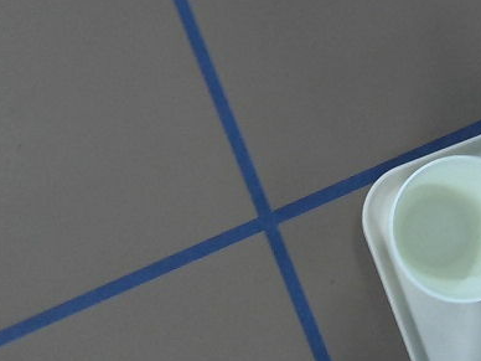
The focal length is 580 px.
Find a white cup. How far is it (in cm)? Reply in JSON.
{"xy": [461, 220], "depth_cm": 38.7}
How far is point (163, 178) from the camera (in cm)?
40.3
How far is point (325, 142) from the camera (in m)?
0.402
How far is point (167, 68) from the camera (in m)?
0.413
